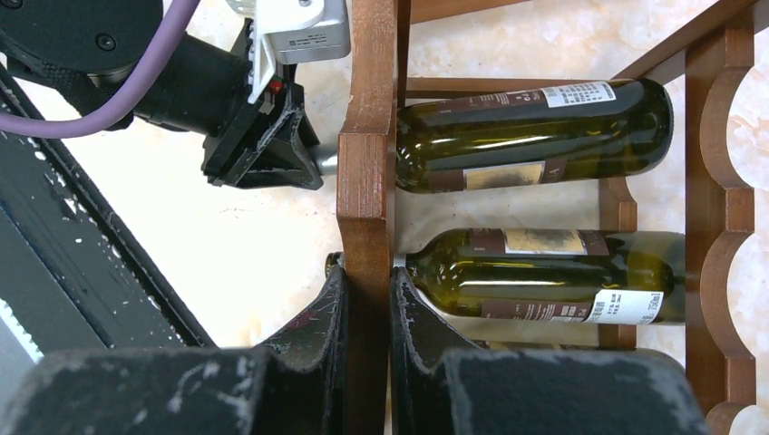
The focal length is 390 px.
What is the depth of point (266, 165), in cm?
29.7
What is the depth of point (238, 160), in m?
0.269
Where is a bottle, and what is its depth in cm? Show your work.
Position in the image: (586, 130)
Opposite edges: (529, 91), (538, 183)
Size in the image = √((538 - 529)² + (183 - 91)²) = 92 px
Physical size ≈ 7.2 cm
Distance = focal length × physical size / size in the image = 390 × 7.2 / 92 = 30.5 cm
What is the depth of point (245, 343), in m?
0.379
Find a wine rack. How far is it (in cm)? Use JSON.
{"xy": [705, 52], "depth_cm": 22.9}
